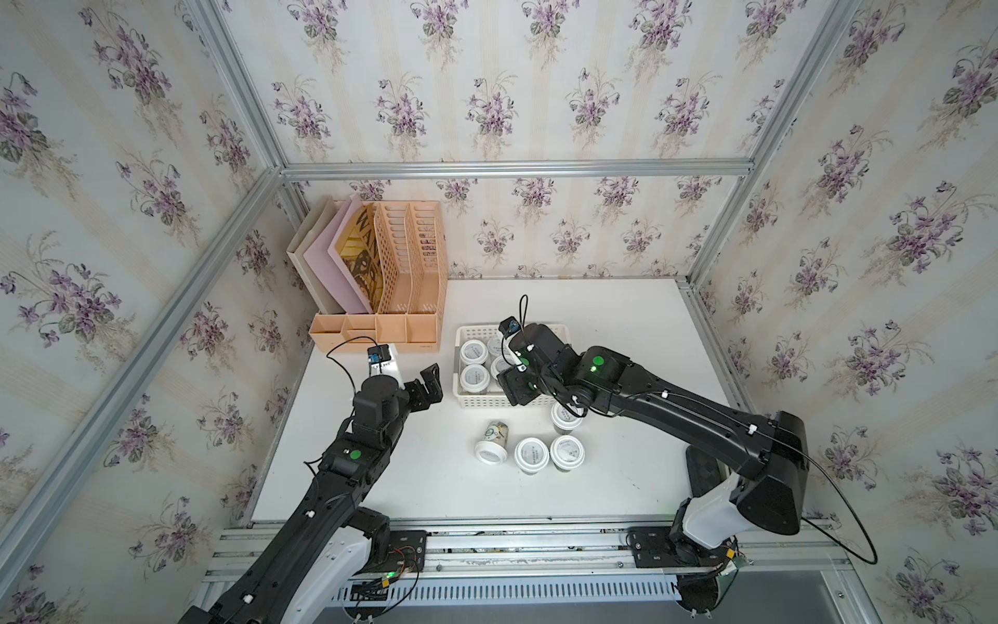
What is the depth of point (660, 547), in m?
0.747
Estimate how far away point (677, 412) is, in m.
0.467
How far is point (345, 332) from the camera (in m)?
1.001
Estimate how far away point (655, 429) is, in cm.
49.6
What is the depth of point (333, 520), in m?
0.503
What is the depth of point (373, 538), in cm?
63.8
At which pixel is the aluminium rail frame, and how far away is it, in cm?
(482, 564), 73.5 cm
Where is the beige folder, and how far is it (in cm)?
(322, 295), 96.3 cm
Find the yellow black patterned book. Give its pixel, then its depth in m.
(367, 276), 1.033 m
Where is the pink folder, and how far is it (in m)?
(336, 278), 0.936 m
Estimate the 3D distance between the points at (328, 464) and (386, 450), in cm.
8.3
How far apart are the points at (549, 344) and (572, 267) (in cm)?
73.8
